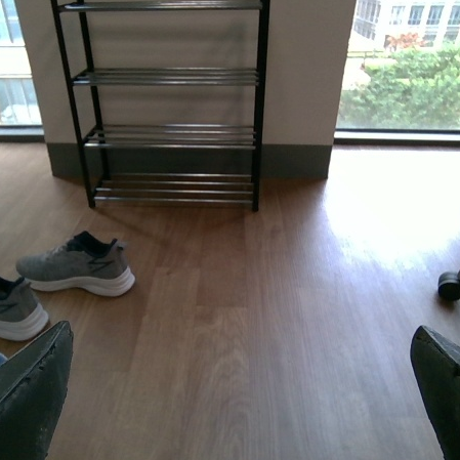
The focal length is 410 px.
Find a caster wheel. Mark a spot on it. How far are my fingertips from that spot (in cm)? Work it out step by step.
Where the fingertips would meet: at (241, 336), depth ≈ 10.0 cm
Caster wheel: at (451, 286), depth ≈ 84.5 cm
Forward = object depth - fingertip depth = 84.5 - 10.0 = 74.5 cm
Right of the fingertips ≈ 49.7 cm
Down from the fingertips ≈ 6.5 cm
Straight-line distance = √(forward² + right² + down²) = √(74.5² + 49.7² + 6.5²) = 89.8 cm
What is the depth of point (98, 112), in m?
1.227
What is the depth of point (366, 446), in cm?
59.2
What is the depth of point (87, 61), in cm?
112.1
